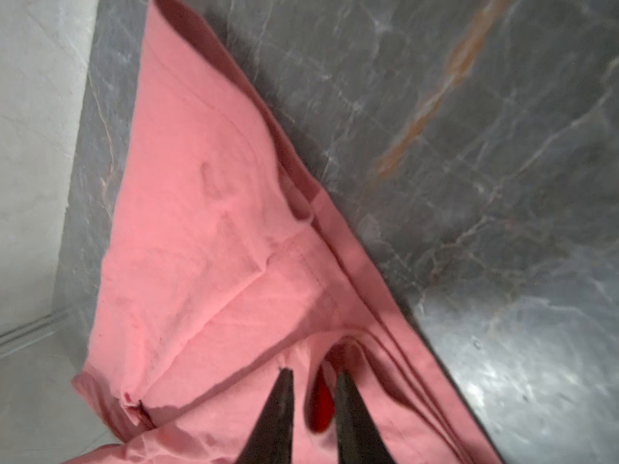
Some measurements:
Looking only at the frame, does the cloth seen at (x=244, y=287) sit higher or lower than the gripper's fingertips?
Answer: In the frame, the cloth seen at (x=244, y=287) appears higher than the gripper's fingertips.
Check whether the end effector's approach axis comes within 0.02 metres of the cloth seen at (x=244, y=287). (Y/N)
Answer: N
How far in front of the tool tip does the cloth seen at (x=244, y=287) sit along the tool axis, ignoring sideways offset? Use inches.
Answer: Looks like 1.9 inches.
